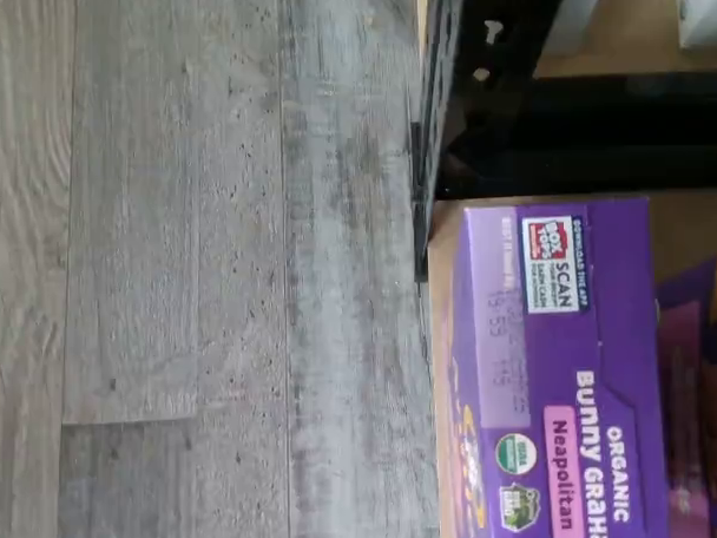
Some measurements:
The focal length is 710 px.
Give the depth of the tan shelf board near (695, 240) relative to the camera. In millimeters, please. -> 378 mm.
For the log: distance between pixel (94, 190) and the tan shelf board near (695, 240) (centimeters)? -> 37.3 cm.
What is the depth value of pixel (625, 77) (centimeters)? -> 34.1 cm.
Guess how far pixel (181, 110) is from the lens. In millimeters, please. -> 494 mm.
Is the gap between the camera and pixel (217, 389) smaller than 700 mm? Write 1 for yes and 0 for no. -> 1
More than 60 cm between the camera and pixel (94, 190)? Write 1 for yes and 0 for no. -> 0
